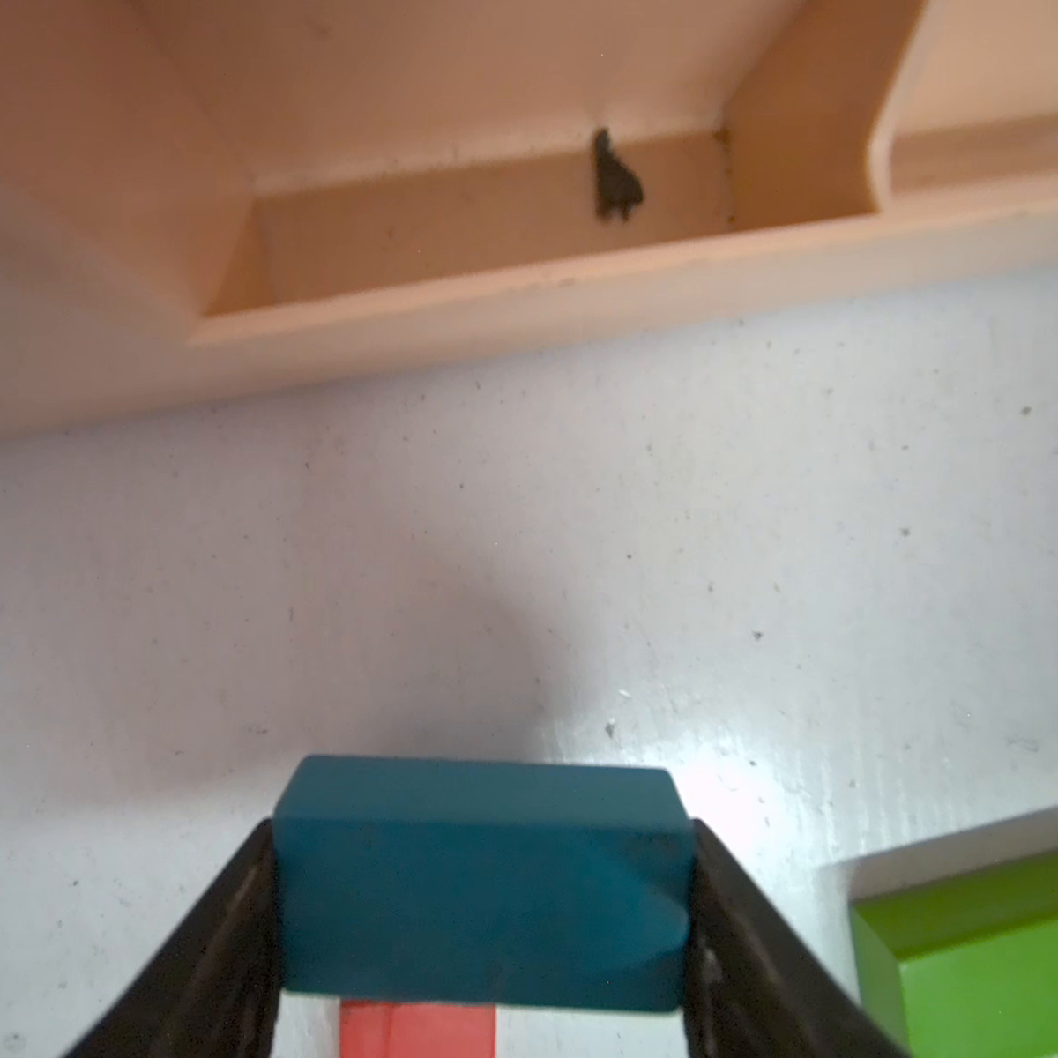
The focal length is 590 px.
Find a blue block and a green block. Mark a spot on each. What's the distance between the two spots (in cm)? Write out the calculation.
Blue block: at (473, 883), depth ≈ 7.8 cm
Green block: at (1031, 957), depth ≈ 11.4 cm
Difference in the image plane ≈ 11.3 cm
Depth difference = 11.4 - 7.8 = 3.6 cm
Total distance = sqrt(difference in the image plane^2 + depth difference^2) = sqrt(11.3^2 + 3.6^2) = 11.9 cm
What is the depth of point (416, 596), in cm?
11.6
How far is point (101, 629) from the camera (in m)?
0.113
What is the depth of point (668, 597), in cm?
11.7
